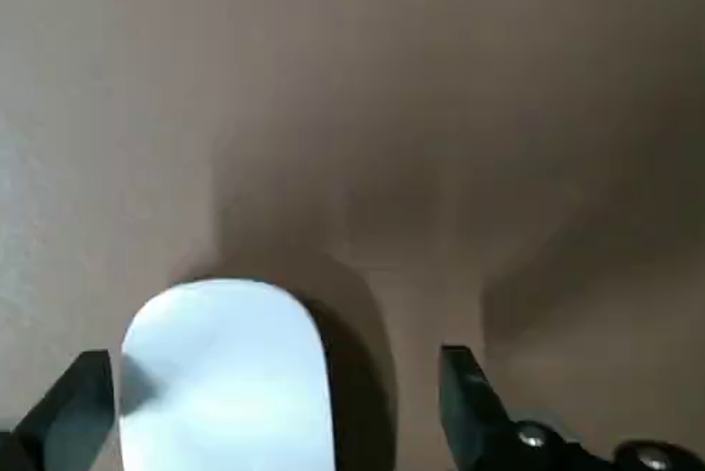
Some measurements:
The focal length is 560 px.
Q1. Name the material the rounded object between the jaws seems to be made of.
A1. Possibly smooth plastic

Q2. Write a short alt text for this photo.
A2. White rounded object between gripper jaws

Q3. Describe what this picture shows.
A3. A smooth white object with a rounded end sits between the black jaws of a gripper, above a plain brownish surface with soft shadows.

Q4. The point @ column 225, row 386 sits on which side of the fingers, left or right? Tell me briefly.
A4. Easy: left.

